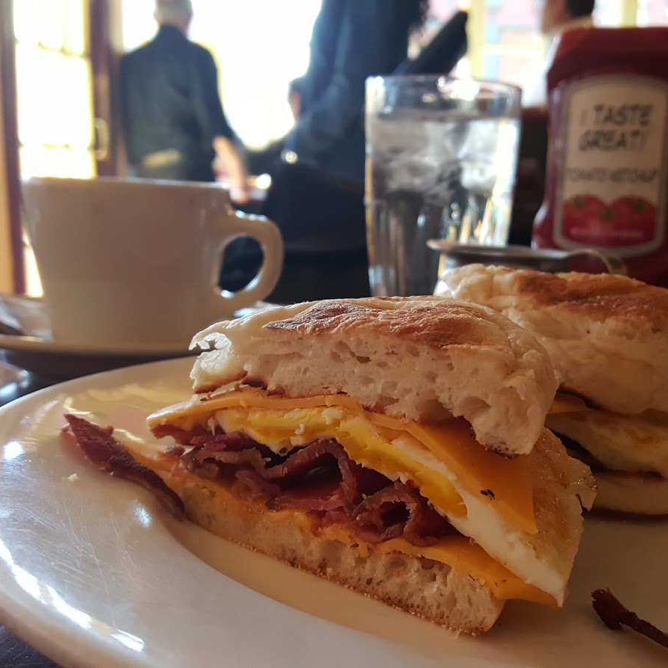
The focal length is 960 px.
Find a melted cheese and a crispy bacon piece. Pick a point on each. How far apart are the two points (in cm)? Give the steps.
Melted cheese: pixel (440, 549), depth ≈ 22.0 cm
Crispy bacon piece: pixel (315, 485), depth ≈ 24.9 cm
Gap across the image ≈ 3.3 cm
Depth gap = 24.9 - 22.0 = 2.9 cm
Total distance = sqrt(gap across the image^2 + depth gap^2) = sqrt(3.3^2 + 2.9^2) = 4.4 cm
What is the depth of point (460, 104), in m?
0.49
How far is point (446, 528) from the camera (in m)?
0.23
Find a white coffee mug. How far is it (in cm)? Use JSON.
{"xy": [139, 258], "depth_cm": 37.7}
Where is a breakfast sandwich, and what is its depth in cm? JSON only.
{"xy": [382, 454], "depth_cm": 22.9}
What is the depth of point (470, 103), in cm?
49.2
